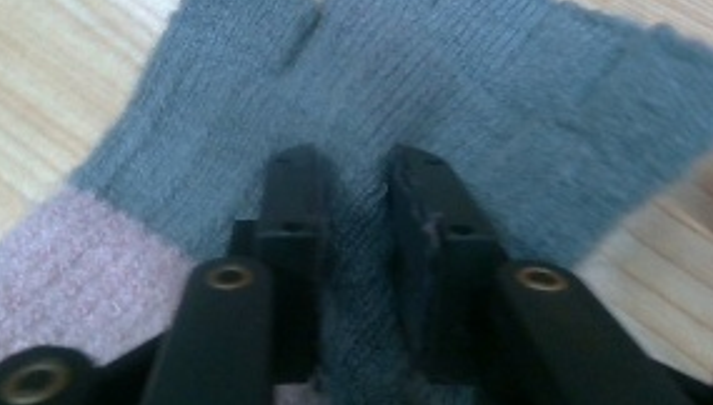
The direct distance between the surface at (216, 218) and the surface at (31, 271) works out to 3.3 cm.
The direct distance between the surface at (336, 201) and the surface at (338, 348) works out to 2.6 cm.
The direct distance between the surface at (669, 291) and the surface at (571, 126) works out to 4.3 cm.
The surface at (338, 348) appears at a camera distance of 9.2 cm.
